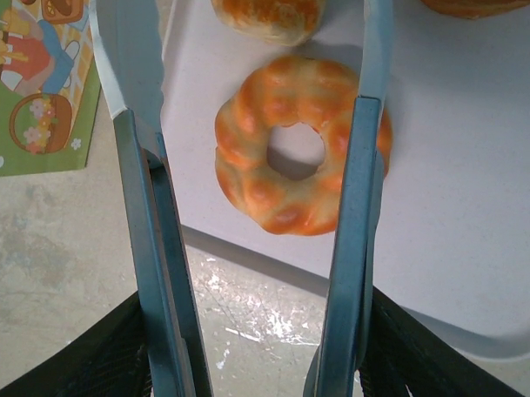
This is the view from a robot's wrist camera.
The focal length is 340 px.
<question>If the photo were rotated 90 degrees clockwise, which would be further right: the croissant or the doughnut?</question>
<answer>the croissant</answer>
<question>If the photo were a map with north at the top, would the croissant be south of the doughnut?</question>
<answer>no</answer>
